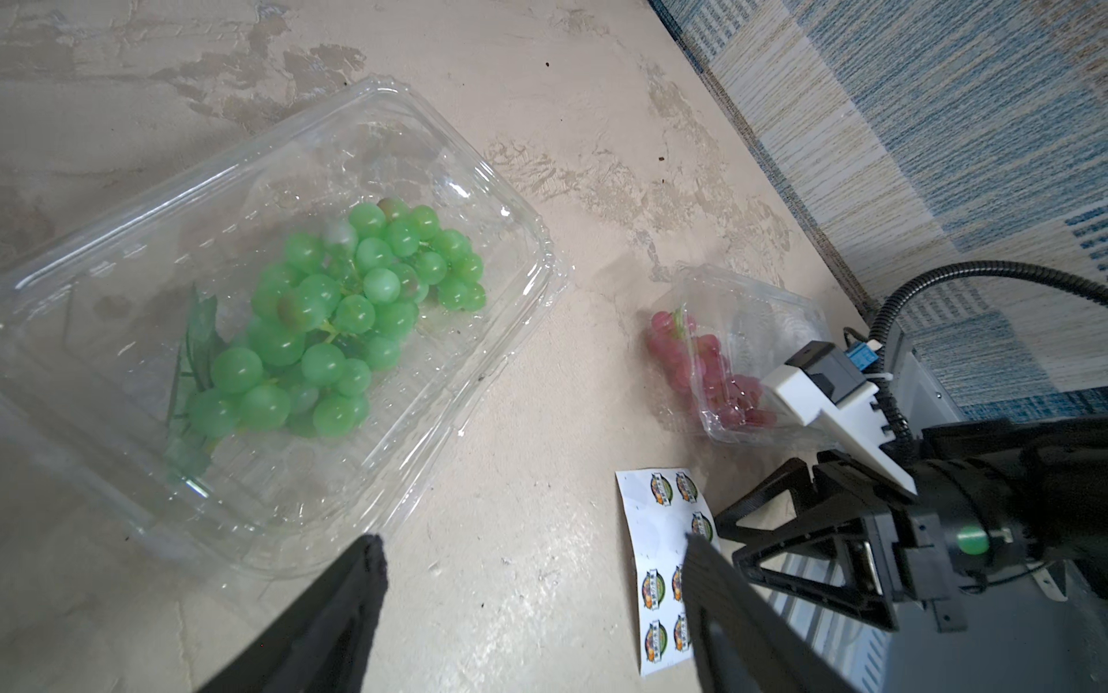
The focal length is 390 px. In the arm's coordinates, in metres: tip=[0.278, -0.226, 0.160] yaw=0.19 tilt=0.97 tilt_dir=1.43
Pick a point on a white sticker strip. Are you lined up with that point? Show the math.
White sticker strip: at (663, 503)
Going straight down, the gripper lands at: (425, 539)
Error right in the image ~ 0.173 m
Error up in the image ~ 0.020 m
Image right, in the arm's axes = (cos(yaw), sin(yaw)) = (cos(0.19), sin(0.19)) = (0.982, 0.189)
Image up, in the arm's axes = (-sin(yaw), cos(yaw)) = (-0.189, 0.982)
Move = error right * image right + error up * image up = 0.173 * (0.982, 0.189) + 0.020 * (-0.189, 0.982) = (0.166, 0.052) m
Goal = tip + move = (0.278, -0.226) + (0.166, 0.052) = (0.444, -0.174) m
Length of the move = sqrt(0.166**2 + 0.052**2) = 0.174 m
Lined up (within 0.02 m)? 0.174 >= 0.02, so no
